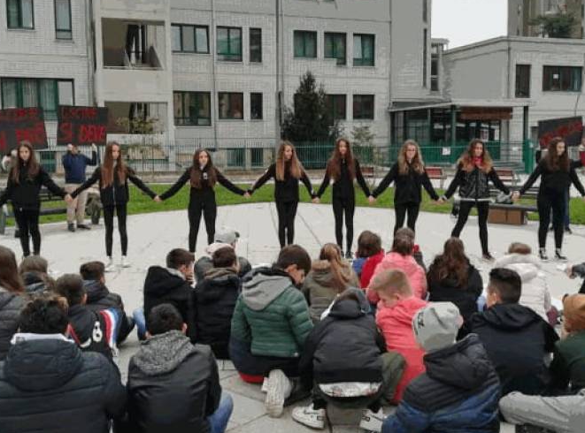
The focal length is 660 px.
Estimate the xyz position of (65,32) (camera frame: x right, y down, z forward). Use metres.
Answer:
(-12.44, -10.10, 35.98)

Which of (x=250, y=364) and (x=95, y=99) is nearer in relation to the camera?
(x=250, y=364)

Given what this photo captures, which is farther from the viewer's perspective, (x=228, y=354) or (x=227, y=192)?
(x=227, y=192)

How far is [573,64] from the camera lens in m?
48.7

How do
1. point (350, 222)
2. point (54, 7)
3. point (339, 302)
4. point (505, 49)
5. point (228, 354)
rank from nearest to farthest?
point (339, 302)
point (228, 354)
point (350, 222)
point (54, 7)
point (505, 49)

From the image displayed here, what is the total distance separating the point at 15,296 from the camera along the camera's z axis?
16.6 ft

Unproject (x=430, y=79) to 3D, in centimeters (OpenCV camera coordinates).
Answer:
(1043, -1033, 4971)

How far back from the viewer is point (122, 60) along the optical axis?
40980mm

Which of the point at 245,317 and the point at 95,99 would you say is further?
the point at 95,99

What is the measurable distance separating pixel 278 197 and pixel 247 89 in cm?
3144

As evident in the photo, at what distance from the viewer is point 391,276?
5.22 metres

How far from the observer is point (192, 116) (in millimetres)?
40425

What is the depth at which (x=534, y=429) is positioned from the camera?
3530mm

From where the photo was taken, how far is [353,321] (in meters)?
4.92

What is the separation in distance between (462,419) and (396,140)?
42322 mm

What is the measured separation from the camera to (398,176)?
11.2m

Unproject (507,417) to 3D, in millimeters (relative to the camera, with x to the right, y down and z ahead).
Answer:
(1171, 1096, 3584)

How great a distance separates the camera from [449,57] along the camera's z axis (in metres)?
51.7

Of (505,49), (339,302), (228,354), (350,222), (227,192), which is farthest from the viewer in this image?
(505,49)

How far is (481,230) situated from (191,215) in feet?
16.2

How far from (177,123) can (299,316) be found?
36.2m

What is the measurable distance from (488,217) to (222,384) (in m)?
11.9

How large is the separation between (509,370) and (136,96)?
33.1 metres
